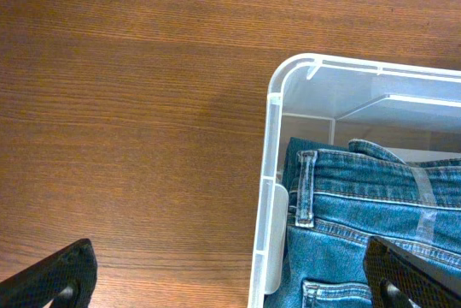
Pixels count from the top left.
Input: Tell me the sideways offset of the jeans at column 428, row 204 relative to the end effector.
(a) 15.4cm to the right
(b) 15.4cm to the left
Output: a
